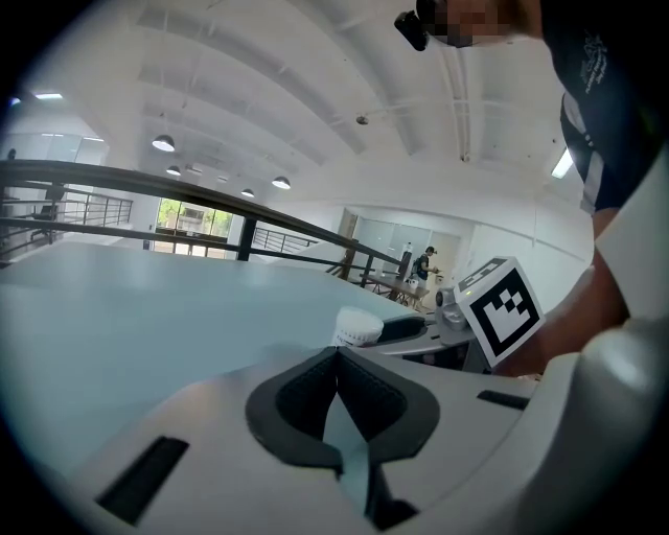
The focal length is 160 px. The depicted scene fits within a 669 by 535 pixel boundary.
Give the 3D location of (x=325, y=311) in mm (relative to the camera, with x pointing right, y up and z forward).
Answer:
(-22, -117, 415)

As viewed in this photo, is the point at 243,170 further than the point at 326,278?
Yes

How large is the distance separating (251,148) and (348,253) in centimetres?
458.4

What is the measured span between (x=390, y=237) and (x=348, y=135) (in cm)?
340.3

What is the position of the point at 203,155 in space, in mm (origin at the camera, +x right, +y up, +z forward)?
(-4527, 3940, 3808)

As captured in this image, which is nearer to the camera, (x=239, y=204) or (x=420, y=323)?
(x=420, y=323)

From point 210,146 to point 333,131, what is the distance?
420.5 cm

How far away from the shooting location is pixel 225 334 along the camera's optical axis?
207 mm

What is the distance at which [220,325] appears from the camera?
22.3 cm

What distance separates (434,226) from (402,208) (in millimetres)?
1841

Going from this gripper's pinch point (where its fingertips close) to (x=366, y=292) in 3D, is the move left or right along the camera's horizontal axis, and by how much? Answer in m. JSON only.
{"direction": "right", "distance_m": 0.152}

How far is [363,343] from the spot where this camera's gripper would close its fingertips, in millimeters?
69

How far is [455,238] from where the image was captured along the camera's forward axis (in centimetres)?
397.0

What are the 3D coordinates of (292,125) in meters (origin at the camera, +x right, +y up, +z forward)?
(-1.080, 3.701, 3.187)

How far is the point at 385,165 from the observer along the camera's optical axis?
3477mm

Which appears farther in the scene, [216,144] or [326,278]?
[216,144]

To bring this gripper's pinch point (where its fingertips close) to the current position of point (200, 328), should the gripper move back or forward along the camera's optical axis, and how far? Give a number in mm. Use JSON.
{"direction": "forward", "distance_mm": 84}

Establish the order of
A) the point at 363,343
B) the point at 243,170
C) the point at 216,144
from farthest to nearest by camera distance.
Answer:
the point at 243,170
the point at 216,144
the point at 363,343

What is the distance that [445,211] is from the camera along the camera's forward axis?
2.70m

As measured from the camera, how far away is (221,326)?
0.726 feet

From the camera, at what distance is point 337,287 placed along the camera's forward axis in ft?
2.28

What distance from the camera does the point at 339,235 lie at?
128.7cm

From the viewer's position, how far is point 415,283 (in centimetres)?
173.2

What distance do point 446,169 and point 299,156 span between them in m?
4.23

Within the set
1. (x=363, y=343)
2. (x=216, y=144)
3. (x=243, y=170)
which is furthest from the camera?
(x=243, y=170)

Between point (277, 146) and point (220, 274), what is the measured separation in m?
5.38

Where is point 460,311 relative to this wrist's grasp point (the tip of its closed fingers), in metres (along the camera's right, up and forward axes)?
(0.118, 0.010, 0.019)
